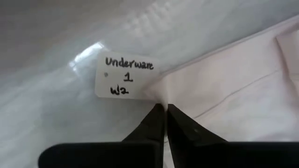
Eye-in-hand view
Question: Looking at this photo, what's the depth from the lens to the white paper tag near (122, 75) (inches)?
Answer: 5.0 inches

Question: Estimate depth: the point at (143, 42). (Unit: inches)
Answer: 5.0 inches

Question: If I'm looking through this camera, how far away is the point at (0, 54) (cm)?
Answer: 10.1 centimeters

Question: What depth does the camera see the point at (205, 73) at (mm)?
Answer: 146 millimeters

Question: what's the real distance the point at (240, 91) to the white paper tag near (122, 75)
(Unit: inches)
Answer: 4.8 inches

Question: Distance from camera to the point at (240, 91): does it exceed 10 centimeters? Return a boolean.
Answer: True

